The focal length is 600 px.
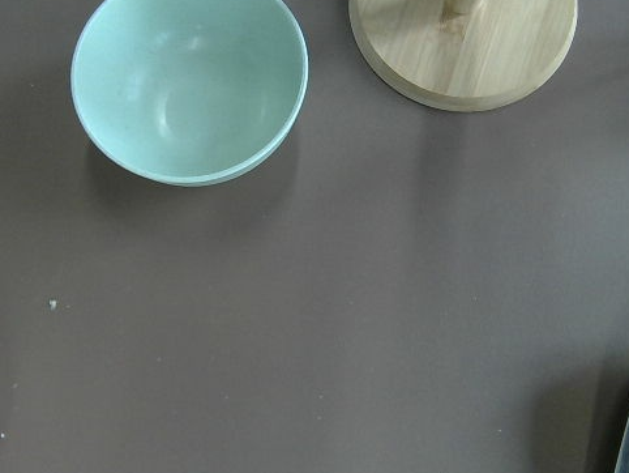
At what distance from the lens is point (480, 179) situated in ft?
1.26

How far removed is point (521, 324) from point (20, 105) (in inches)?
13.83

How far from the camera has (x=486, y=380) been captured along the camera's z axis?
0.36m

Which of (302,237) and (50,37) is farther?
(50,37)

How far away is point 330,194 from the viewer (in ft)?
1.26

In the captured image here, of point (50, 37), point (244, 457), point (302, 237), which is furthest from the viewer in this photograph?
point (50, 37)

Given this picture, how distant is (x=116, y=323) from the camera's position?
1.210 feet

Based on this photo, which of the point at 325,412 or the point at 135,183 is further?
the point at 135,183

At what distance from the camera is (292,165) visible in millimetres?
388

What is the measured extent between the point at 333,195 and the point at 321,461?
16.1 cm

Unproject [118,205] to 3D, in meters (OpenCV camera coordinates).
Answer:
(-0.125, -0.020, 0.384)

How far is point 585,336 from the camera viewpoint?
14.24 inches

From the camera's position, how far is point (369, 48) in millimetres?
395

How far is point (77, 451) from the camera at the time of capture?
1.159 ft

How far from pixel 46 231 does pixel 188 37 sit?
15.3cm

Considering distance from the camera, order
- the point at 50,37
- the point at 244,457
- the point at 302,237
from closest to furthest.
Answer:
1. the point at 244,457
2. the point at 302,237
3. the point at 50,37

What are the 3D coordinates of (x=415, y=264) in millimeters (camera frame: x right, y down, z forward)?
(63, 17, 373)

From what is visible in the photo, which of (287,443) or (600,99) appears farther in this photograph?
(600,99)

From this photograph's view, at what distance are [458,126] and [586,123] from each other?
82 mm

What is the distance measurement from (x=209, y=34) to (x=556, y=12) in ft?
0.74

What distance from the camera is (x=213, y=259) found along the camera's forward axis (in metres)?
0.38

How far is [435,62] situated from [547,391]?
21.5cm

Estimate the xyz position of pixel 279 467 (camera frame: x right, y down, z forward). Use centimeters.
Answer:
(-2.0, 13.4, 34.9)
